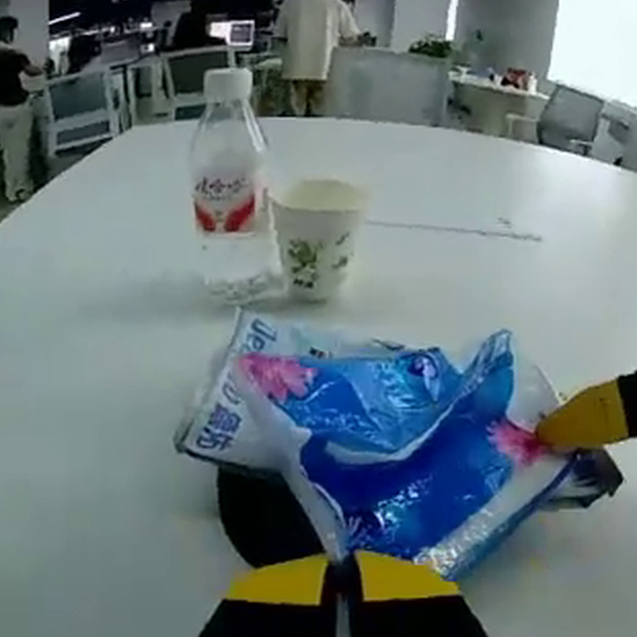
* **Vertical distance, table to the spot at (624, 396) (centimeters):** 9.2
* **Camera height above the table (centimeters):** 19.7
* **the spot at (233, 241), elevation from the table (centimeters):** 5.7
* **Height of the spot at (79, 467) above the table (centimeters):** 0.0
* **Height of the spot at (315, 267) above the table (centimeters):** 3.4
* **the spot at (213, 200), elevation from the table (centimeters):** 8.9
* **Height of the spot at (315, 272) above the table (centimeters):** 2.9
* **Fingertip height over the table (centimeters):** 7.6
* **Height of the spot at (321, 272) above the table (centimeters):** 2.9
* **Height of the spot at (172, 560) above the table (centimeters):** 0.0
